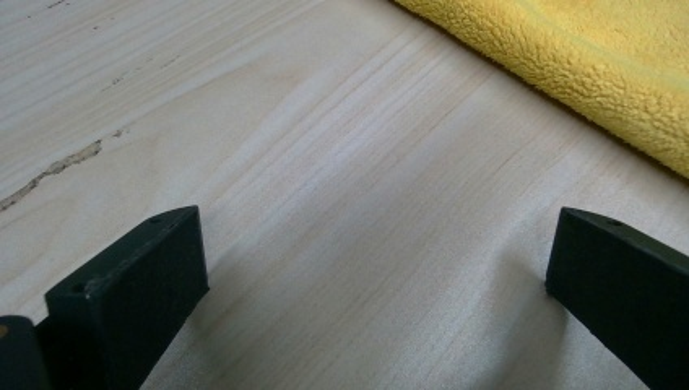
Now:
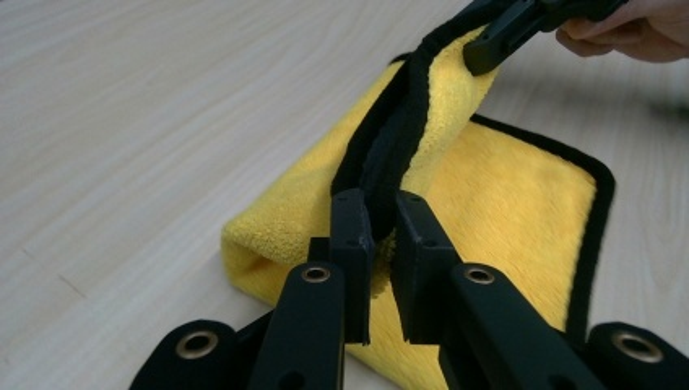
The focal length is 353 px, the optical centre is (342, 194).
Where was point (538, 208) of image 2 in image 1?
out of view
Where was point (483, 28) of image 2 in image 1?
out of view
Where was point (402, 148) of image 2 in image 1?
moved
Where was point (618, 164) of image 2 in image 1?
out of view
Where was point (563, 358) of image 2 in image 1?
on the gripper
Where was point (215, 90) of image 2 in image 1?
out of view
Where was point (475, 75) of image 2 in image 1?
moved
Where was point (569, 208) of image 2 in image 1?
out of view
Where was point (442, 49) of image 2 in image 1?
moved
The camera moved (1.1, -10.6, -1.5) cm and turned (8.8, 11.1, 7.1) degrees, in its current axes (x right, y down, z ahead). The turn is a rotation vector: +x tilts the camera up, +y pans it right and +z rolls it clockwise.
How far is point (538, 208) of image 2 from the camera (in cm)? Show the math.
Match in image 1: out of view, so can't triangulate
Depth ≈ 21.5 cm
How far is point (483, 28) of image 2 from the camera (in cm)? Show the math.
Match in image 1: out of view, so can't triangulate
Depth ≈ 18.6 cm
